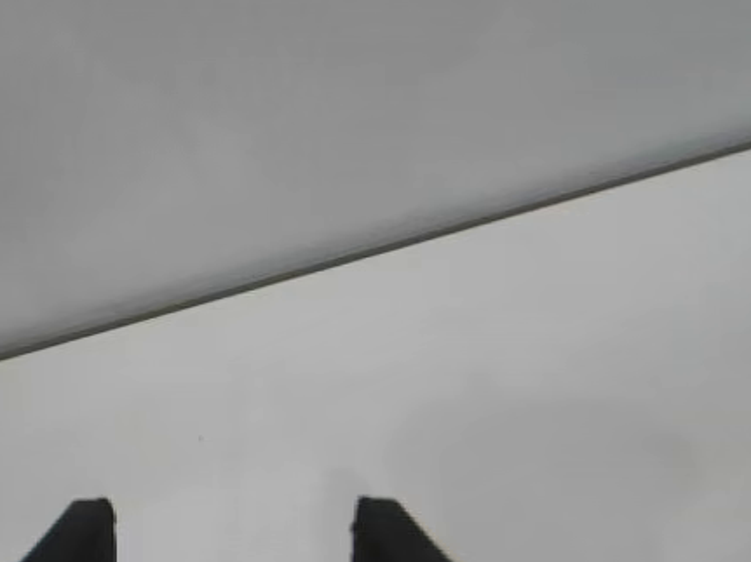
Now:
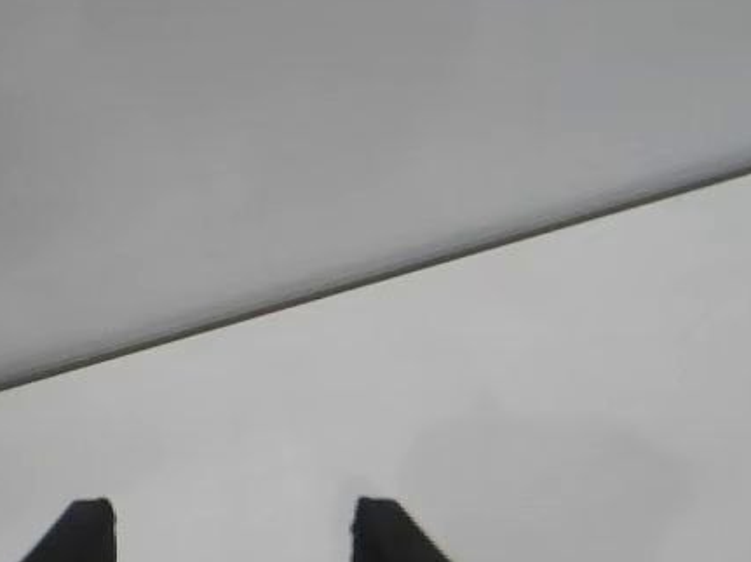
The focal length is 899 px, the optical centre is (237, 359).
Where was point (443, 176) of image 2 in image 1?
[461, 135]
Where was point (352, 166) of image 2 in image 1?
[366, 122]
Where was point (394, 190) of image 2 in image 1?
[409, 149]
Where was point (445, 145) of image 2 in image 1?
[464, 100]
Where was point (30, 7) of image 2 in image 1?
out of view
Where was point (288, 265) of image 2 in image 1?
[296, 231]
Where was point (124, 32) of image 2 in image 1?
out of view
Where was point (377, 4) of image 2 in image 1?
out of view
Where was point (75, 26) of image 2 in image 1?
out of view
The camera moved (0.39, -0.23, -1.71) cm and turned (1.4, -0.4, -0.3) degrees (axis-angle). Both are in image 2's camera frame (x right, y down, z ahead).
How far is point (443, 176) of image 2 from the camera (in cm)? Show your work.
In image 1: (461, 135)
Lens distortion: small
Corrected for the turn = (461, 135) rotated by (-1.4, 0.4, 0.3) degrees = (467, 159)
Shift in x = 467 - 443 = 24 px
Pixels from centre = 467 - 237 = 230 px
Depth = (focal length * move right - pixels from centre * move ahead) / shift = (899 * 0.39 - 230 * (-1.71)) / 24 = (350.61 - (-393.3)) / 24 = 743.91 / 24 = 31.0 cm
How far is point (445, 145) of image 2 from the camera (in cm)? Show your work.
In image 1: (464, 100)
Lens distortion: small
Corrected for the turn = (464, 100) rotated by (-1.4, 0.4, 0.3) degrees = (470, 124)
Shift in x = 470 - 445 = 25 px
Pixels from centre = 470 - 237 = 233 px
Depth = (focal length * move right - pixels from centre * move ahead) / shift = (899 * 0.39 - 233 * (-1.71)) / 25 = (350.61 - (-398.43)) / 25 = 749.04 / 25 = 30.0 cm
